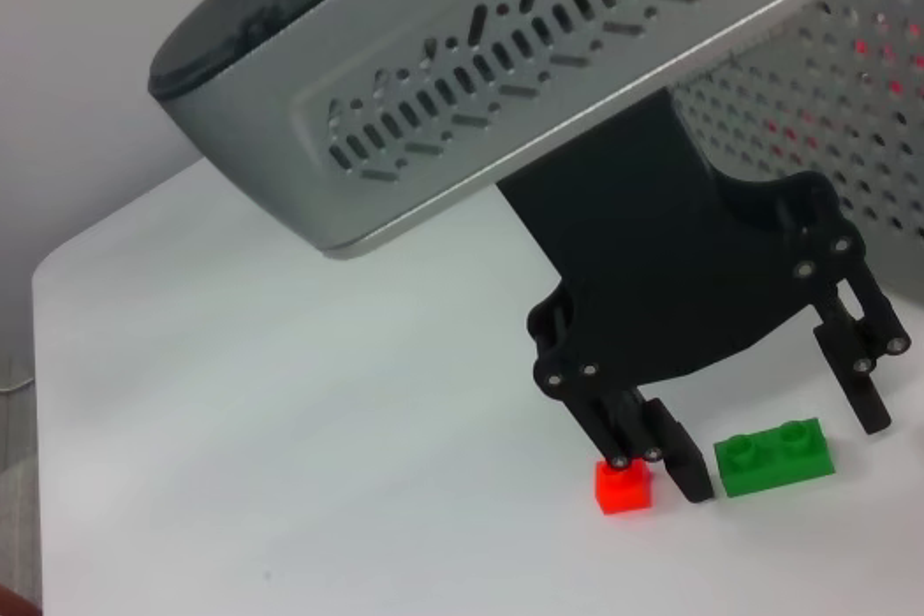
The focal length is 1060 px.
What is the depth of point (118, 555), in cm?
44.7
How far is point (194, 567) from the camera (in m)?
0.418
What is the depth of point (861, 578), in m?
0.288
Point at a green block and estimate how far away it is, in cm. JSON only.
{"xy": [773, 454], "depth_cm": 32.1}
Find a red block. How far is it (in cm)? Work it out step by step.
Pixel: (623, 486)
Edges: (594, 487), (650, 487)
Size in pixels = 650 - 594 = 56 px
Physical size: about 1.7 cm
Distance = focal length * physical size / size in pixels = 1060 * 1.7 / 56 = 32.2 cm
